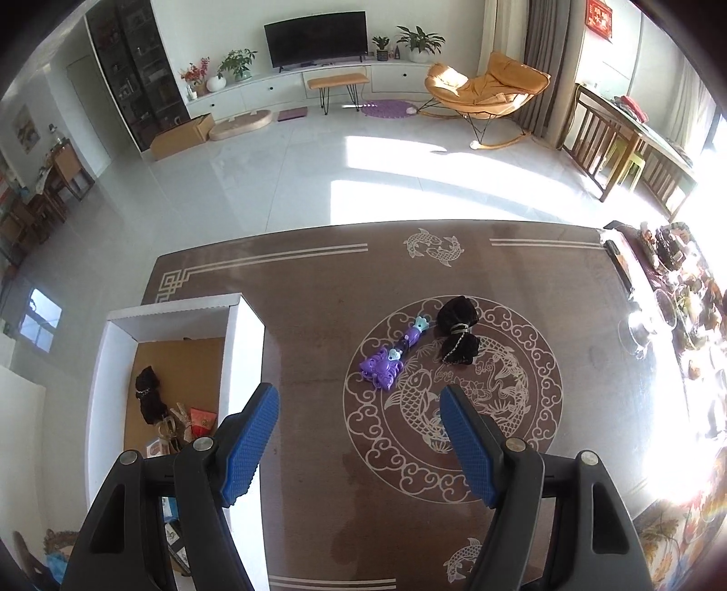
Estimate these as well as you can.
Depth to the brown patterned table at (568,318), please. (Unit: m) 0.428 metres
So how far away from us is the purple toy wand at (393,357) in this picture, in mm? 405 millimetres
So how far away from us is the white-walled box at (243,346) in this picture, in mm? 371 millimetres
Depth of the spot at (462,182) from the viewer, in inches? 53.6 inches
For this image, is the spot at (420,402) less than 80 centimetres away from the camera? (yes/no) yes
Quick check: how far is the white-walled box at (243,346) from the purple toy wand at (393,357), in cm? 21.6 centimetres
